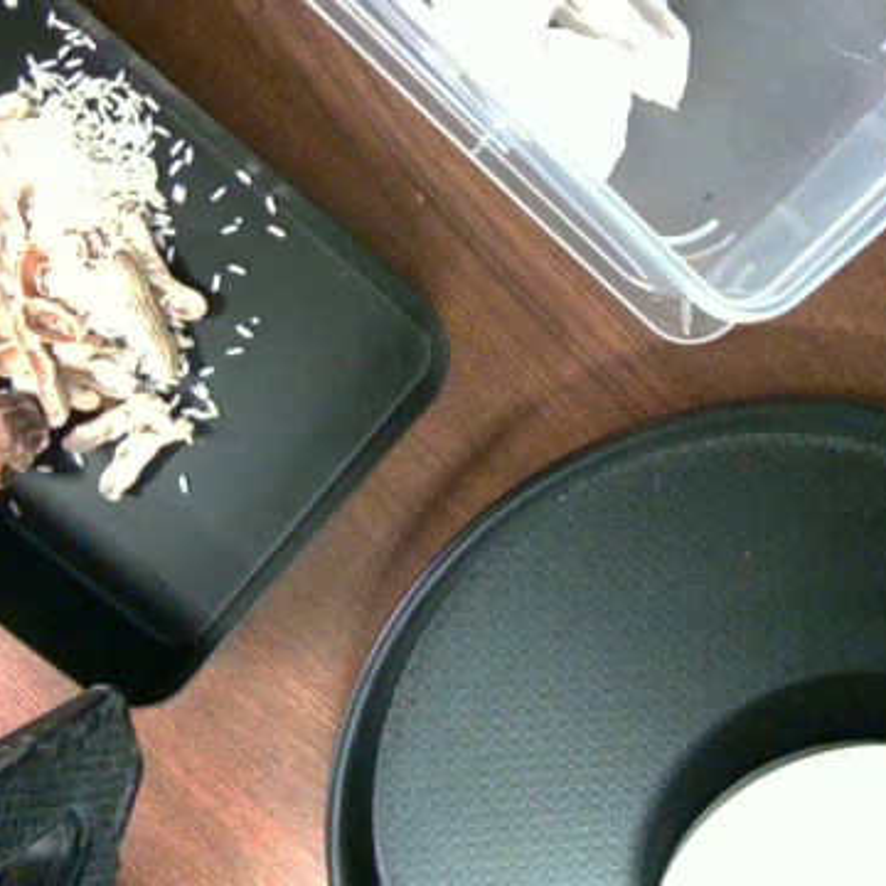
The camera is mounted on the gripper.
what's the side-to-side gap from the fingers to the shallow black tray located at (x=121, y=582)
Left by 16.6 cm
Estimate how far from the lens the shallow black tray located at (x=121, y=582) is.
Approximately 32.2 cm
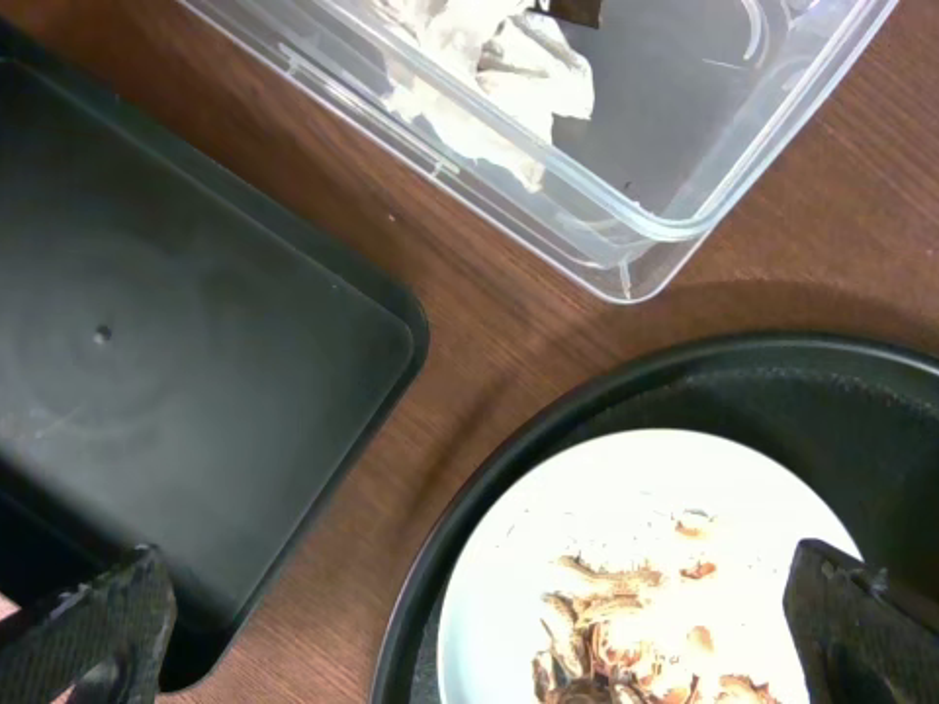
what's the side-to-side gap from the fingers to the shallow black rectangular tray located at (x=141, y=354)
Left by 15.9 cm
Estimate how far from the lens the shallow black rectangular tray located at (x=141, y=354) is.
Approximately 29.3 cm
